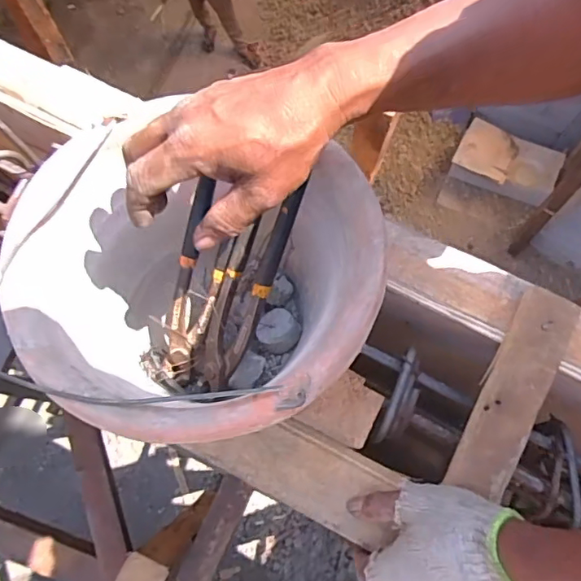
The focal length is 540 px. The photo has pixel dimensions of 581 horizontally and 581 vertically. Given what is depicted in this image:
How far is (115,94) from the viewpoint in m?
0.547

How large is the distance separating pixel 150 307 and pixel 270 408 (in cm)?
23.3

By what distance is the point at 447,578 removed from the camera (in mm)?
401

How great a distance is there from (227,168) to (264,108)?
0.039m

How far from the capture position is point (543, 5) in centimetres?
30.4

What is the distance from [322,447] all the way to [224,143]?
0.295 m

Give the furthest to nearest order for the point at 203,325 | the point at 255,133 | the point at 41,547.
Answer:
the point at 41,547 → the point at 203,325 → the point at 255,133

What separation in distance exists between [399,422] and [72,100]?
0.457m

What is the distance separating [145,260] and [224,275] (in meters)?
0.106

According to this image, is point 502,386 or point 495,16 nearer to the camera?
point 495,16

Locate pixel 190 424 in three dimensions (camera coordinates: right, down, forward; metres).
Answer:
(-0.058, 0.078, 0.313)

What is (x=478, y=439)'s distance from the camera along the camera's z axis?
17.99 inches

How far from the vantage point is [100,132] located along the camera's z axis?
0.395 metres

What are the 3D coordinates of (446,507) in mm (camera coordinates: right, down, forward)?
(120, 167, 415)

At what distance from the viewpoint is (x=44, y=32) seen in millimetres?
1080

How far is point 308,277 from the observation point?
1.580 feet

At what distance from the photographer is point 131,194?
32.3 cm

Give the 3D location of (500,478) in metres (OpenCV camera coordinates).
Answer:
(0.176, 0.157, 0.453)

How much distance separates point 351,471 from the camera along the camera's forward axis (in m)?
0.474

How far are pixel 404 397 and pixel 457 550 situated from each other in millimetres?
142

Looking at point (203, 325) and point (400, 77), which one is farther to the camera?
point (203, 325)

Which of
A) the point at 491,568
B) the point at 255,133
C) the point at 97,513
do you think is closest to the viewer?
the point at 255,133

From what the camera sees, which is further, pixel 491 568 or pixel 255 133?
pixel 491 568
